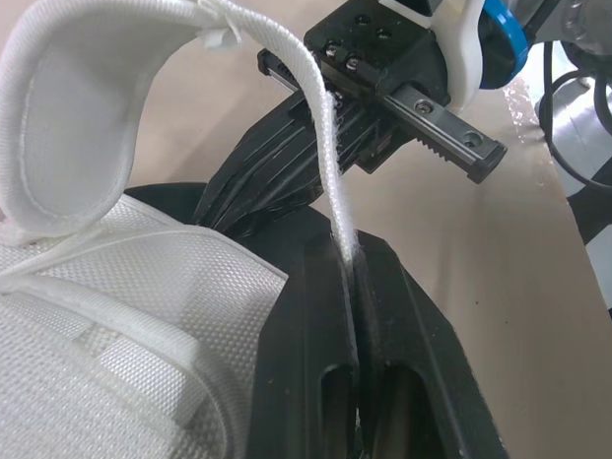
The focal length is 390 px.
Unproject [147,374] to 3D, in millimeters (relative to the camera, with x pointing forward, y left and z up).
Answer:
(80, 33, -30)

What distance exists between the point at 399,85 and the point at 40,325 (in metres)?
0.12

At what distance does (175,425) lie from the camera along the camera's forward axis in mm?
73

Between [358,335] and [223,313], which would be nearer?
[358,335]

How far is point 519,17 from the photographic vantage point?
6.41 inches

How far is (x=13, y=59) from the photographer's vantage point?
70mm

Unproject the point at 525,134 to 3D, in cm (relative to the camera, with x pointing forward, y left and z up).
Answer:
(29.6, -16.9, 7.3)

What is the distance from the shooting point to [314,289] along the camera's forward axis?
0.07 meters

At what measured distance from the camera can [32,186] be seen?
0.266 ft

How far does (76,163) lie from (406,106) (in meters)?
0.10

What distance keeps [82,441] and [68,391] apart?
0.035 feet

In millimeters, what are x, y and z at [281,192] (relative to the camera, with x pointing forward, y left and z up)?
(128, 8, 12)

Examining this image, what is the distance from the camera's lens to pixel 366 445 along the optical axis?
0.07 m

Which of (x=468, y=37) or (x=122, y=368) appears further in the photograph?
(x=468, y=37)

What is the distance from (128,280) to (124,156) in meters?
0.04

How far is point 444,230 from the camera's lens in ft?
0.73

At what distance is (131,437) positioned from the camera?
2.75 inches

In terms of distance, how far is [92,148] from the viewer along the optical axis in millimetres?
93

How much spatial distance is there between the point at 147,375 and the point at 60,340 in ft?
0.07

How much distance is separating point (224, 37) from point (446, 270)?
6.83 inches

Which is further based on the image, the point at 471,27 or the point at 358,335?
the point at 471,27
